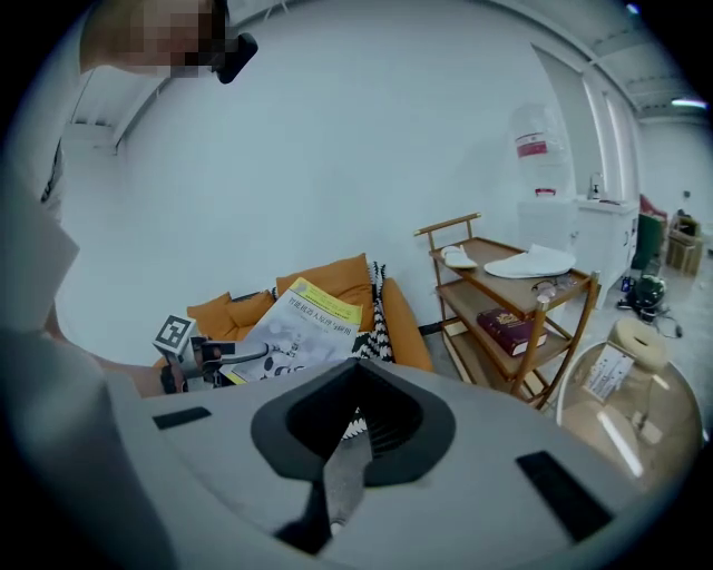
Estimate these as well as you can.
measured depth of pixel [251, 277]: 39.7 inches
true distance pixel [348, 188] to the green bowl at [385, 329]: not visible
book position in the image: [295, 328]
